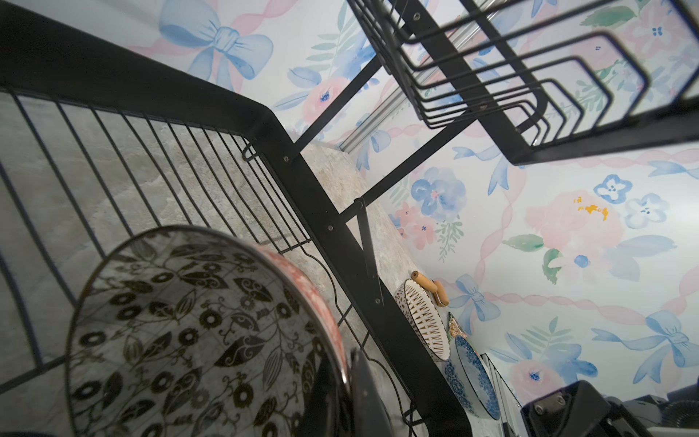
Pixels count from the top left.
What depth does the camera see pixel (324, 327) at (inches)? ~2.8 inches
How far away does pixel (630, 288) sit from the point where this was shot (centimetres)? ~58.5 centimetres
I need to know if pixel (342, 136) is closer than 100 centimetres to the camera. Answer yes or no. yes
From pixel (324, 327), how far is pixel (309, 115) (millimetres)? ~524 millimetres
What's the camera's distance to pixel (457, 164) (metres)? ~0.687 metres
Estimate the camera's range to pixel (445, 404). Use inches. ~10.4 inches
